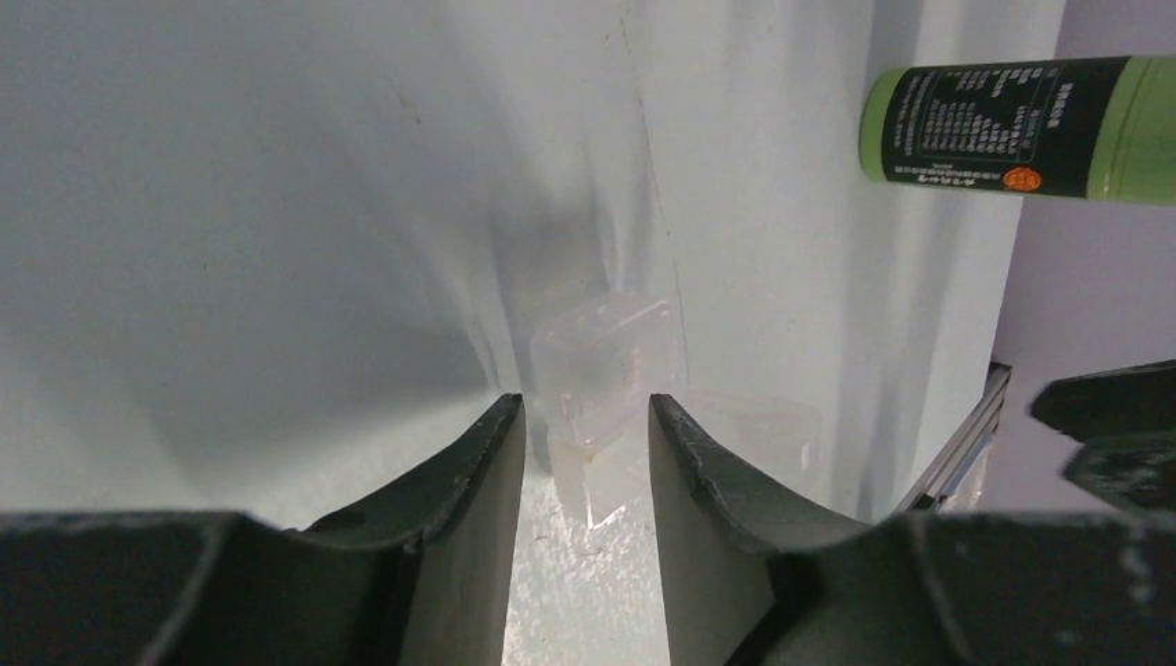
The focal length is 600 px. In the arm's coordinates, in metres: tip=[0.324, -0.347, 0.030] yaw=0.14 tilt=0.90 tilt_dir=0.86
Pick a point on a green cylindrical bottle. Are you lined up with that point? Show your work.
Green cylindrical bottle: pixel (1051, 125)
Spot straight below the gripper: (576, 405)
Error right in the picture ≈ 0.177 m
Error up in the picture ≈ 0.068 m
Picture right, in the arm's axes = (cos(yaw), sin(yaw)) = (cos(0.14), sin(0.14)) = (0.990, 0.140)
Picture up, in the arm's axes = (-sin(yaw), cos(yaw)) = (-0.140, 0.990)
Move = error right × picture right + error up × picture up = 0.177 × (0.990, 0.140) + 0.068 × (-0.140, 0.990) = (0.166, 0.092) m
New position = tip + move = (0.324, -0.347) + (0.166, 0.092) = (0.490, -0.255) m
Distance to move = √(0.166² + 0.092²) = 0.190 m
Lined up (within 0.02 m)? 0.190 ≥ 0.02, so no
